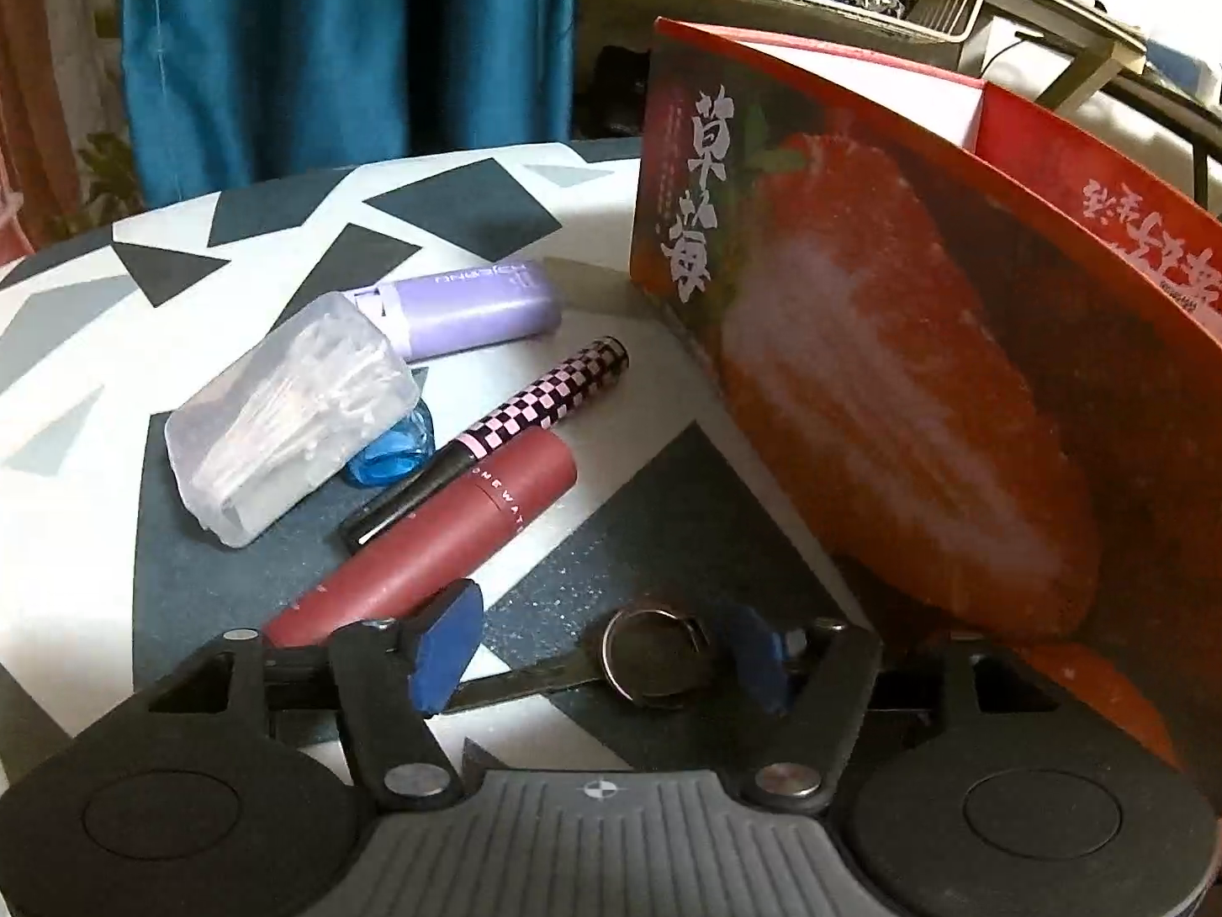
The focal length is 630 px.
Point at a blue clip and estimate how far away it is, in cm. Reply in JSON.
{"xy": [394, 455], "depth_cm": 19.3}
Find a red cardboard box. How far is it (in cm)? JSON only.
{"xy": [911, 350], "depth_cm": 13.8}
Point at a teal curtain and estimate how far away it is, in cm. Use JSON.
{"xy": [347, 13], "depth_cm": 33.8}
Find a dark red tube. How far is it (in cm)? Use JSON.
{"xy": [440, 539], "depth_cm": 15.5}
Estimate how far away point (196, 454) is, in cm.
16.5
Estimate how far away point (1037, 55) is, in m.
0.840
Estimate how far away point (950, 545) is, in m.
0.137
